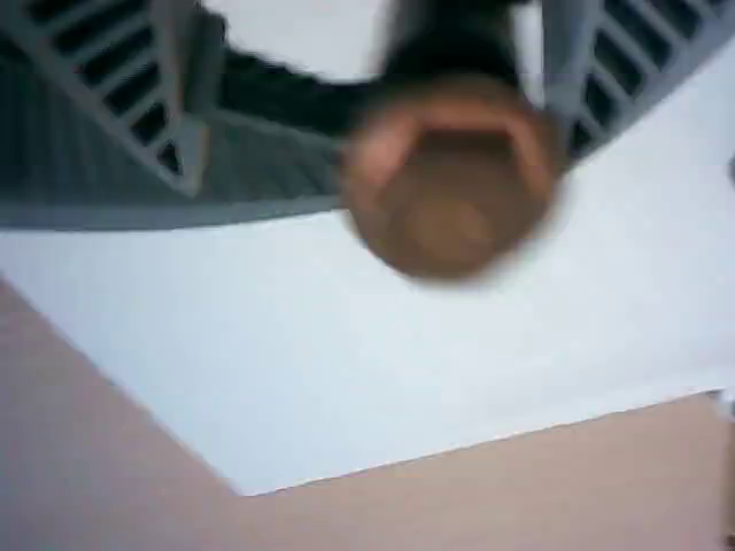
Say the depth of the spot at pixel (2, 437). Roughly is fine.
Looks like 226 millimetres.
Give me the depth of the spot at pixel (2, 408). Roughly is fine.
It's roughly 235 millimetres from the lens.
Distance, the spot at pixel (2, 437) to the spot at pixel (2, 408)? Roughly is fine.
About 15 millimetres apart.
